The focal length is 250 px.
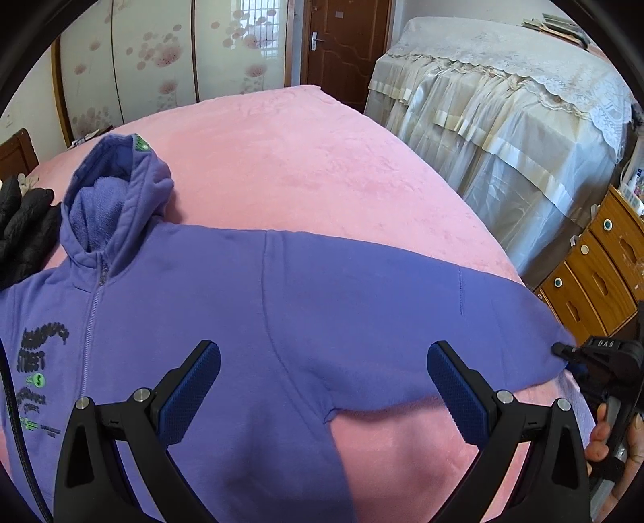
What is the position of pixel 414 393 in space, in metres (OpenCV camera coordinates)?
(0.080, 0.104, 0.187)

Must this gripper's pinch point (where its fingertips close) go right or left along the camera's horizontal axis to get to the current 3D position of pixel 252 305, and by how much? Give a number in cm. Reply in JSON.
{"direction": "left", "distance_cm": 6.3}

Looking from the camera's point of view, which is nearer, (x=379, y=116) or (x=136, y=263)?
(x=136, y=263)

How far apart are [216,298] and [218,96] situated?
193.7 cm

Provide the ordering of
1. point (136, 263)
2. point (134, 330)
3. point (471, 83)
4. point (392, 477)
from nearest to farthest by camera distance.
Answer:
point (392, 477) → point (134, 330) → point (136, 263) → point (471, 83)

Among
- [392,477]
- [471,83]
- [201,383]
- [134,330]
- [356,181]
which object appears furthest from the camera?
[471,83]

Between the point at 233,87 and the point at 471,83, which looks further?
the point at 233,87

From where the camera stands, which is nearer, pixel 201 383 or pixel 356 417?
pixel 201 383

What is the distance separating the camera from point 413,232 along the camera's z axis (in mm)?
310

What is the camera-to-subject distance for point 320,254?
0.27 metres

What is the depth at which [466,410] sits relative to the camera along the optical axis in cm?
6.7

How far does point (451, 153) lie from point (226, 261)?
0.97 metres

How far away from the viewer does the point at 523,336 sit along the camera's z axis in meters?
0.22

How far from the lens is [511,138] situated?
0.56 meters

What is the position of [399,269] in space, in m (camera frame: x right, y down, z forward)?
(0.085, -0.004, 0.264)

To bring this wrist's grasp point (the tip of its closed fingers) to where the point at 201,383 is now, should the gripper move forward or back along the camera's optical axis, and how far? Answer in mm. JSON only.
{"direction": "back", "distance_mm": 44}

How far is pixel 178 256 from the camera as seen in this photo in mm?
251

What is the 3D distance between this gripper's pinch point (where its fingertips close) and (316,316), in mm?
91

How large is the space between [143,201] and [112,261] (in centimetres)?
8.6

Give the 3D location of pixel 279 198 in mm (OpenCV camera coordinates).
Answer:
(-59, -103, 333)

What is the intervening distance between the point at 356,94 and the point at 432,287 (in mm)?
2650

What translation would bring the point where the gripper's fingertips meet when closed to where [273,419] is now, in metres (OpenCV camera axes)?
(-0.037, 0.079, 0.037)

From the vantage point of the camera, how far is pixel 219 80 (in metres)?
1.32

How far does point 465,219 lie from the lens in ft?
1.14

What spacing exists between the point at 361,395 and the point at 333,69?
2.68 m

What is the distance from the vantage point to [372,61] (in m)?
1.80

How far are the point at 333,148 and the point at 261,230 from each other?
0.886 ft
